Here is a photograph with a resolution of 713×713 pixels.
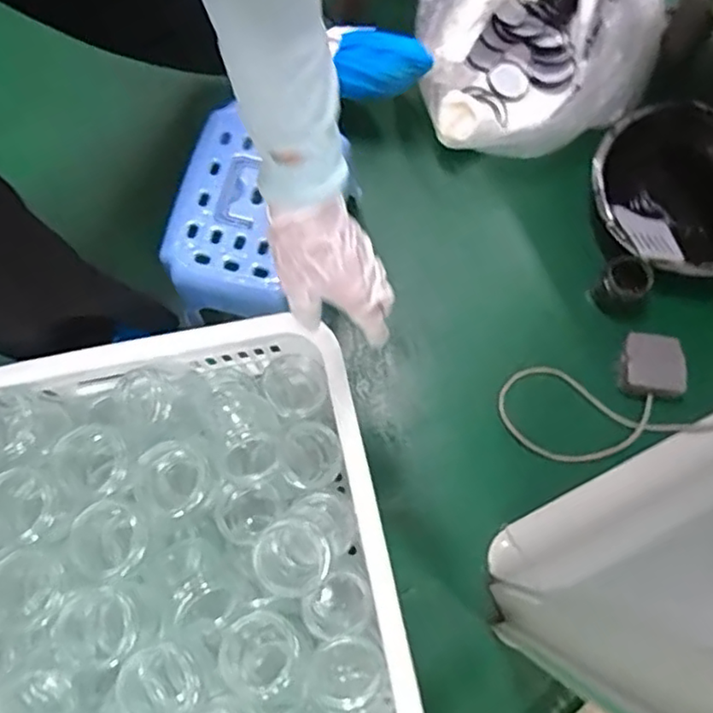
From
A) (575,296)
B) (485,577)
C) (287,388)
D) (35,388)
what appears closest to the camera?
(35,388)

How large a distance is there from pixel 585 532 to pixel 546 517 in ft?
0.169

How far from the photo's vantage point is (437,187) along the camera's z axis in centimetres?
99.8

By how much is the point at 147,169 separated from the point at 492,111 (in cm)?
53.4

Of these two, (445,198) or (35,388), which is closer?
(35,388)

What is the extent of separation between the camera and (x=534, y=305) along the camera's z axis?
938 mm

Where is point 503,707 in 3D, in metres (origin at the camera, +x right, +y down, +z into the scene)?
(0.176, 0.421, 0.790)

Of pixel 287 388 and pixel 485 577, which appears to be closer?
pixel 287 388

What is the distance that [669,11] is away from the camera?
98.7 centimetres

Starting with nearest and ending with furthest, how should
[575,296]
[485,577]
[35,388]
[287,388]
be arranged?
[35,388] < [287,388] < [485,577] < [575,296]

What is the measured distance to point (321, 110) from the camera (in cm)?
37.4

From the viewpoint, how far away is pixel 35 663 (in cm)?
55.8

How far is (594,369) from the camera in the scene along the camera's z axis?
90.0 centimetres

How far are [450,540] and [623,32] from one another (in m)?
0.800

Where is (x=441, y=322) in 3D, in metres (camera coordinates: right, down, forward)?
(0.123, -0.049, 0.944)

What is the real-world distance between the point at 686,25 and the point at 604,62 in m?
0.128

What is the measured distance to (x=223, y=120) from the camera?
816 millimetres

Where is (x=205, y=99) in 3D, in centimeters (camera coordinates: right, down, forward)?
(-23.3, -39.7, 101.6)

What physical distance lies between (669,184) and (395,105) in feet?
1.390

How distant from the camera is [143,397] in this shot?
2.072ft

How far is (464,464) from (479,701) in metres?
0.284

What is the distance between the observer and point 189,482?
2.096 ft
